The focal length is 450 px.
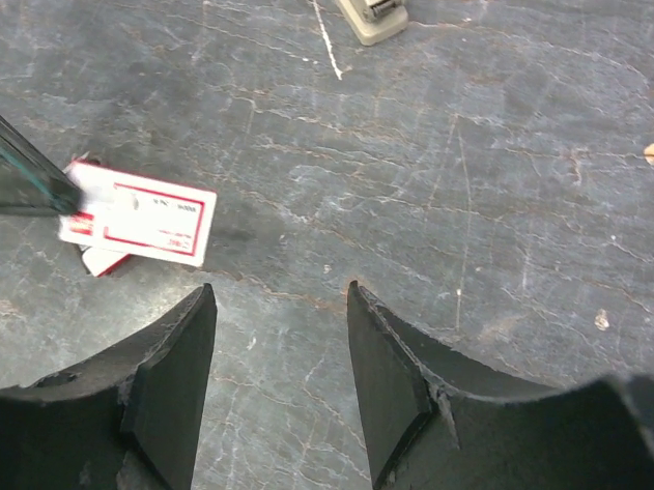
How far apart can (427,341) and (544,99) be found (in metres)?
0.228

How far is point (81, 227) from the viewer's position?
0.196 metres

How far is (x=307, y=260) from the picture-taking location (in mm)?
262

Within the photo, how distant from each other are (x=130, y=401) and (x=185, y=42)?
29.8 centimetres

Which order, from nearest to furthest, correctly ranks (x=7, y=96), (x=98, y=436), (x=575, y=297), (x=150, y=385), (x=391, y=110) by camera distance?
(x=98, y=436) → (x=150, y=385) → (x=575, y=297) → (x=391, y=110) → (x=7, y=96)

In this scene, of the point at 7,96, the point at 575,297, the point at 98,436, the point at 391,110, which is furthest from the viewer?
the point at 7,96

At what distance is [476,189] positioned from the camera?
0.264 meters

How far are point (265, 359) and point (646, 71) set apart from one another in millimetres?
271

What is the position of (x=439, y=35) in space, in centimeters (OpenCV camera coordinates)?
(7.0, -13.1, 28.7)

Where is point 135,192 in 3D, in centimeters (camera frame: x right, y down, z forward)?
(-8.8, -2.4, 19.8)

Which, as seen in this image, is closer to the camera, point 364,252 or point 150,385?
point 150,385

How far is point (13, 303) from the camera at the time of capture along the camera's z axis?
0.889ft

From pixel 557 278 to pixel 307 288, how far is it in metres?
0.134

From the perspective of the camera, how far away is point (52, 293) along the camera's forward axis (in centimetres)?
27.0

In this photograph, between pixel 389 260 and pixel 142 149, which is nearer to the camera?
pixel 389 260

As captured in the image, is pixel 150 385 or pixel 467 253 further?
pixel 467 253

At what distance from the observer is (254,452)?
24.1 cm

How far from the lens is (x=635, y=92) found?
0.881 ft

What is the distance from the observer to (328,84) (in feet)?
0.939

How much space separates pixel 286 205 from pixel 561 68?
0.592ft

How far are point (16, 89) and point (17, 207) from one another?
18.8 centimetres

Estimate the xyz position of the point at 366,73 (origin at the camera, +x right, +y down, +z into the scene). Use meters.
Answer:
(0.024, -0.109, 0.286)

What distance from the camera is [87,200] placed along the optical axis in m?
0.195
